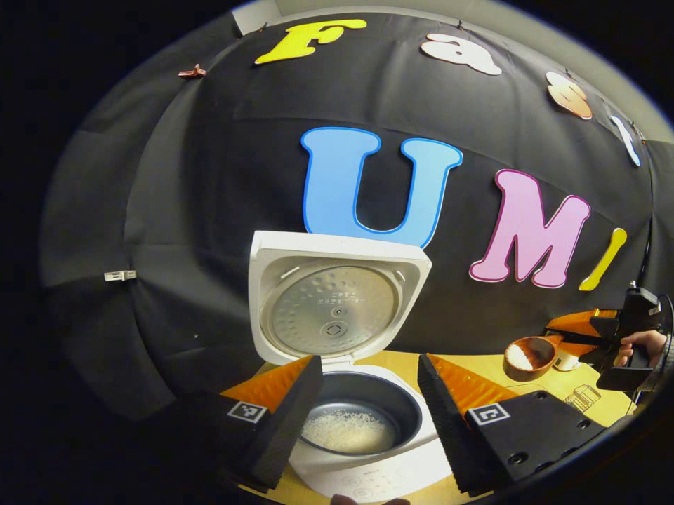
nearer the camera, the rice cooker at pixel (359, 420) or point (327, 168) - the rice cooker at pixel (359, 420)
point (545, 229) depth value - 373 mm
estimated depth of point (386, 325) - 348 mm
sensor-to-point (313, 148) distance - 422 mm
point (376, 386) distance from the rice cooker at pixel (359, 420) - 98 mm
